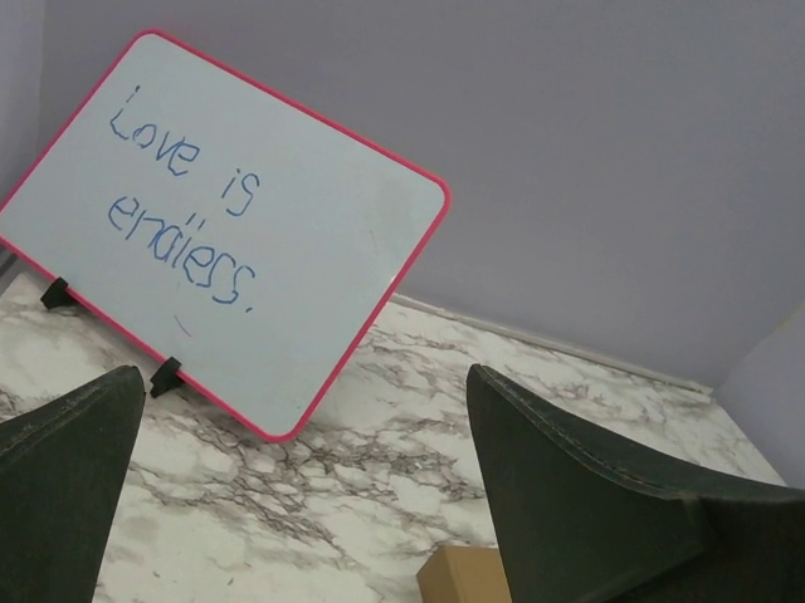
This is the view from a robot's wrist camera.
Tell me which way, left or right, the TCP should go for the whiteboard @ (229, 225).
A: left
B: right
A

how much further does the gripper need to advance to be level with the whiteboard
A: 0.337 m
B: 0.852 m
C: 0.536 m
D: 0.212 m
A

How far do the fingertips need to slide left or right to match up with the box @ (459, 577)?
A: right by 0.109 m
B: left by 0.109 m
A

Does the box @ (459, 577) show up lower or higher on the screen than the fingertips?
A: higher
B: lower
B

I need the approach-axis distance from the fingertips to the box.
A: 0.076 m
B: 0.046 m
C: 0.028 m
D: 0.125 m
C

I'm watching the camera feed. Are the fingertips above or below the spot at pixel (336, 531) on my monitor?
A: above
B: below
A

